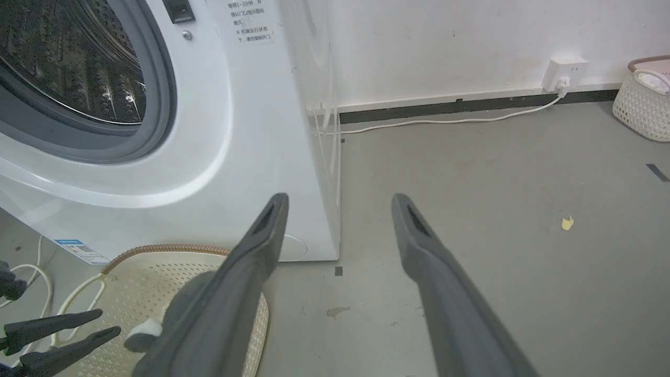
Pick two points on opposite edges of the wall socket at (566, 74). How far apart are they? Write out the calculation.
True size ≈ 11.5 cm
Edge pixels: (545, 74), (583, 74)
Size in the image = 583 − 545 = 38 px
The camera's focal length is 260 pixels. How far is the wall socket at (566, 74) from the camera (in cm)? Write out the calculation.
Distance from the camera = focal length × true size ÷ size in the image = 260 × 11.5 ÷ 38 = 78.7 cm
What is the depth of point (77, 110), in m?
0.434
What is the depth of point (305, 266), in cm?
61.2
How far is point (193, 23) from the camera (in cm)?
26.8
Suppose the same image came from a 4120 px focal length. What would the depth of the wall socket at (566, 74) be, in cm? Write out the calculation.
Distance from the camera = focal length × true size ÷ size in the image = 4120 × 11.5 ÷ 38 = 1246.8 cm
